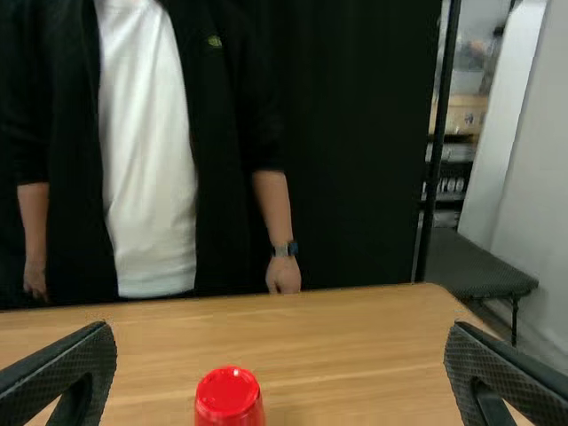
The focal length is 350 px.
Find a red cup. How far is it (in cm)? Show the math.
Position in the image: (227, 398)
Edges: (196, 396), (260, 396)
Apparent span = 260 − 196 = 64 px
Actual span ≈ 6.1 cm
Depth = focal length × actual span ÷ apparent span = 350 × 6.1 ÷ 64 = 33.4 cm
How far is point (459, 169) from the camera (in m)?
2.333
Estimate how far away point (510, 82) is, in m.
1.885
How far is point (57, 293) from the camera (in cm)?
68.9
